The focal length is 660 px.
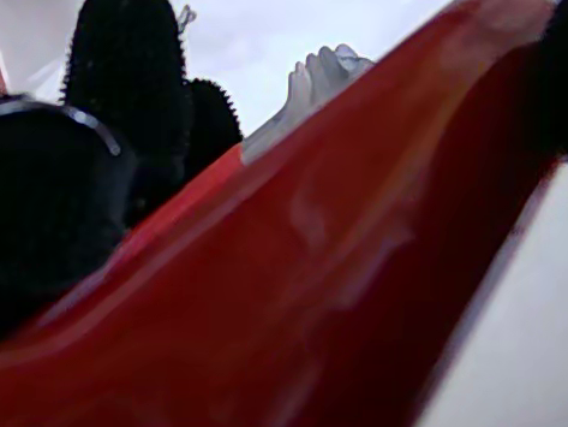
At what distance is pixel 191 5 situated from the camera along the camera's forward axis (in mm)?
670

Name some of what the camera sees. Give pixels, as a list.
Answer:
- red tong handle [204,326]

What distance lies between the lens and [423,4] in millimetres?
746

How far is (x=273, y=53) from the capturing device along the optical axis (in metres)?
0.704

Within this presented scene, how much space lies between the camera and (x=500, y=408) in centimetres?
80.3

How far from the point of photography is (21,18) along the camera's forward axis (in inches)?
24.22

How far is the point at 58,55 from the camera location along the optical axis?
2.064ft
